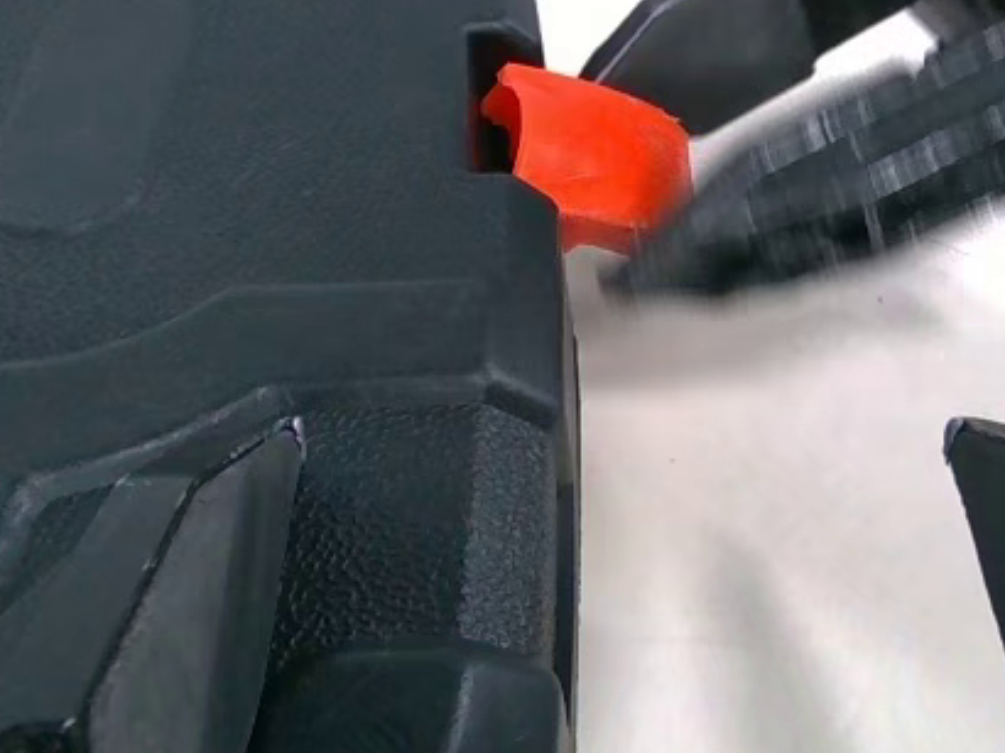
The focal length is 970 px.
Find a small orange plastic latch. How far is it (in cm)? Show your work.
Position in the image: (596, 148)
Edge pixels: (543, 70), (650, 226)
Apparent size = √((650 - 543)² + (226 - 70)²) = 189 px
True size ≈ 3.0 cm
Distance = focal length × true size / apparent size = 970 × 3.0 / 189 = 15.4 cm
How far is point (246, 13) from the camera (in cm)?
15.6
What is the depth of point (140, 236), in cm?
12.5
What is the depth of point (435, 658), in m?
0.091
